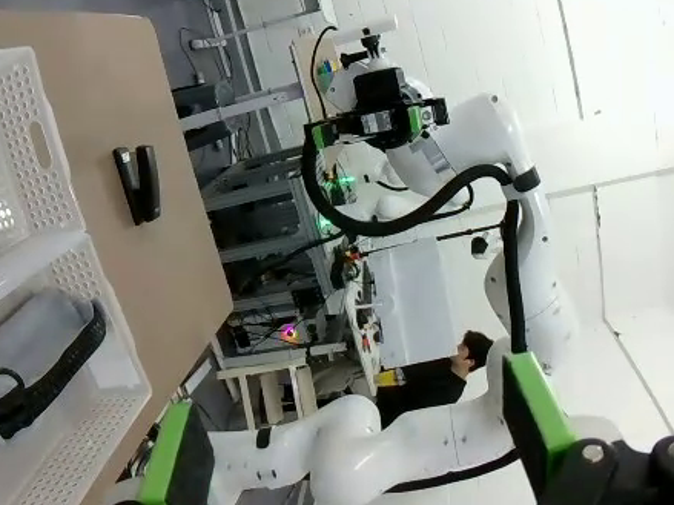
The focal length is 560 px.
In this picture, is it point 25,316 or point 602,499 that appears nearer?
point 602,499

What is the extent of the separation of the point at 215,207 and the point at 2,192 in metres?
2.033

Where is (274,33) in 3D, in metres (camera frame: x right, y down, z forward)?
(-0.466, -1.615, 3.880)

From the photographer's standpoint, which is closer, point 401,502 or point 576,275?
point 401,502

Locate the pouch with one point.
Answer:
[17, 366]

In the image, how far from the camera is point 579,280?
4.245 metres

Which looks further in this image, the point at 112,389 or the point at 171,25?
the point at 171,25

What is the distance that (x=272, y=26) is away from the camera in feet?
12.703

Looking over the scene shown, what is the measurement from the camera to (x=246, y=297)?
2.891 metres

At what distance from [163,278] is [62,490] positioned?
0.442 metres

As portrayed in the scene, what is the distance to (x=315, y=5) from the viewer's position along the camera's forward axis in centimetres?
329.5

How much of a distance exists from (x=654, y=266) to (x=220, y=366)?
3.469 meters

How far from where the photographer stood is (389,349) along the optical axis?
8.993 ft

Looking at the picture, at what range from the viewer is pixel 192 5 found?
11.200 feet

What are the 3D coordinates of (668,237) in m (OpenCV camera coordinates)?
(2.680, -0.103, 3.966)

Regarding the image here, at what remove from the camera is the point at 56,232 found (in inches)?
22.03

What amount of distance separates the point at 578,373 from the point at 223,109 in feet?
10.274

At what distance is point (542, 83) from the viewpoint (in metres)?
3.778
